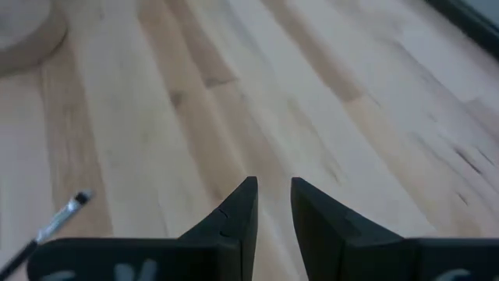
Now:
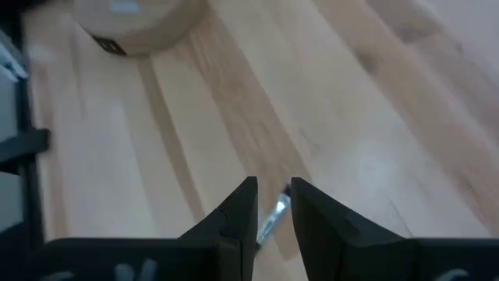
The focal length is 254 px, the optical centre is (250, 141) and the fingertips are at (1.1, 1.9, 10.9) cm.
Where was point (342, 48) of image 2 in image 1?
[161, 87]
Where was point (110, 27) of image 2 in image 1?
out of view
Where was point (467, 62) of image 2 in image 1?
[244, 106]
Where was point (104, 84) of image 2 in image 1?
out of view
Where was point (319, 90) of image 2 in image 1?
[132, 117]
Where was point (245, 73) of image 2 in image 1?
[79, 99]
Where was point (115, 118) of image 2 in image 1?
out of view
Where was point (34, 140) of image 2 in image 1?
out of view
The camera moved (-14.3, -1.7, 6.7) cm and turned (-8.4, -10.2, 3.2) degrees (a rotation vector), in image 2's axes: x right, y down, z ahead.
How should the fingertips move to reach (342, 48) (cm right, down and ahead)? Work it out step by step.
Same point in image 1: (161, 87)
Lens distortion: small
With the camera's turn undone = (161, 87) rotated by (8.4, 10.2, -3.2) degrees = (203, 54)
Parallax in x = 203 - 342 = -139 px
Pixels from centre = 203 - 250 = -47 px
Depth = (focal length * move right - pixels from centre * move ahead) / parallax = (254 * (-14.3) - (-47) * 6.7) / (-139) = (-3632.2 - (-314.9)) / (-139) = -3317.3 / (-139) = 23.9 cm
Right of the camera ~ 8.8 cm
Down from the camera ~ -8.8 cm
From the fingertips = (right, down, depth) - fingertips = (8.8, -8.8, 23.9) - (1.1, 1.9, 10.9) = (7.7, -10.7, 13.0) cm
Between the fingers? no
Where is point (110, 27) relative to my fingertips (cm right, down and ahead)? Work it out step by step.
Same point in image 1: out of view, so can't triangulate
Estimated depth ~ 25.0 cm
Right of the camera ~ -14.0 cm
Down from the camera ~ -11.3 cm
From the fingertips = (right, down, depth) - fingertips = (-14.0, -11.3, 25.0) - (1.1, 1.9, 10.9) = (-15.1, -13.2, 14.1) cm
Between the fingers? no
